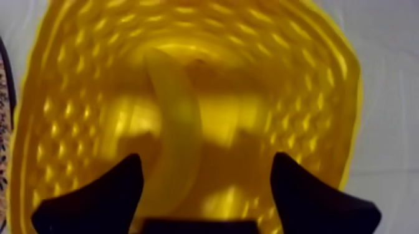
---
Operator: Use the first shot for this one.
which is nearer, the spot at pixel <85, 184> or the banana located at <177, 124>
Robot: The spot at pixel <85, 184>
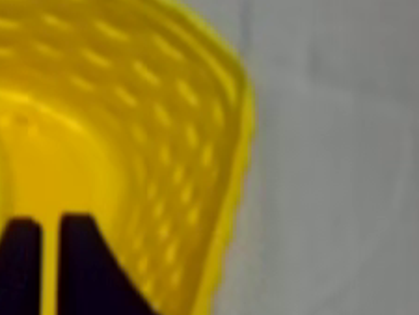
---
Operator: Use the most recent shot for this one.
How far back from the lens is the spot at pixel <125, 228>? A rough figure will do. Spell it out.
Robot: Three hundred forty-seven millimetres
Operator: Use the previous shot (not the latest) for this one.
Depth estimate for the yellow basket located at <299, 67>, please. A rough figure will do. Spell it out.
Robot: One hundred seventy millimetres
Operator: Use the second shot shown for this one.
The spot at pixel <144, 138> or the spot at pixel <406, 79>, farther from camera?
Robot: The spot at pixel <406, 79>
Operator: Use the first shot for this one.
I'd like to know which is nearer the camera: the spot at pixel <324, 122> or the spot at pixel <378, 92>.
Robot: The spot at pixel <324, 122>
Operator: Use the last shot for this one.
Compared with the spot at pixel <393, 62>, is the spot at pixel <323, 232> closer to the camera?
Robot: Yep
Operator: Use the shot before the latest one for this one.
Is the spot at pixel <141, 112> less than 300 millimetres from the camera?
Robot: Yep
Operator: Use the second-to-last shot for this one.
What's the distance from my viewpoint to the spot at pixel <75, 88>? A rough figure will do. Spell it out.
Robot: One hundred thirty-seven millimetres
